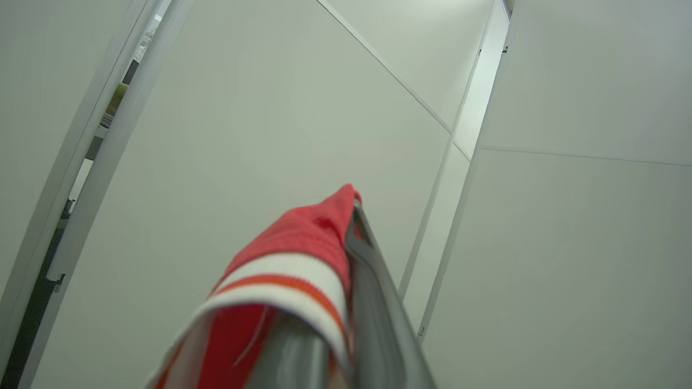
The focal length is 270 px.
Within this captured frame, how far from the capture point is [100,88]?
0.414 metres

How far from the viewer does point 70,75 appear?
1.268 feet

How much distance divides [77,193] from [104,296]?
195 millimetres

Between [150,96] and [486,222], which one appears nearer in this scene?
[150,96]

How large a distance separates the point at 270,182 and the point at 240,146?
0.370 ft

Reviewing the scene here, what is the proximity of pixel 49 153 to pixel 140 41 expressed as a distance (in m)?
0.229

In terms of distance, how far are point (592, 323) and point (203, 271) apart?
1.039 meters

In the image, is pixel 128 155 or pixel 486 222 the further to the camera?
pixel 486 222

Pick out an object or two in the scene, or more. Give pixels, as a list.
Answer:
- red jersey [291, 254]

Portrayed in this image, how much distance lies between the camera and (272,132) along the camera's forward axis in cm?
62.4

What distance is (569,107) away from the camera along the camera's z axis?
80.5 centimetres

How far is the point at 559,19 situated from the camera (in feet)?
2.799

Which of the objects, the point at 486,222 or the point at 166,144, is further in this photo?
the point at 486,222

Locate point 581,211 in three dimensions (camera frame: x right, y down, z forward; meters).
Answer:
(0.737, 0.058, 0.788)

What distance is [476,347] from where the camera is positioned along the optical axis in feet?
2.925

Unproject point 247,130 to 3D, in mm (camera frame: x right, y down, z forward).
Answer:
(-214, -139, 586)

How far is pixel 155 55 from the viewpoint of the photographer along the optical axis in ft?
1.481

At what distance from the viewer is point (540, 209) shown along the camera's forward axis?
2.859 ft
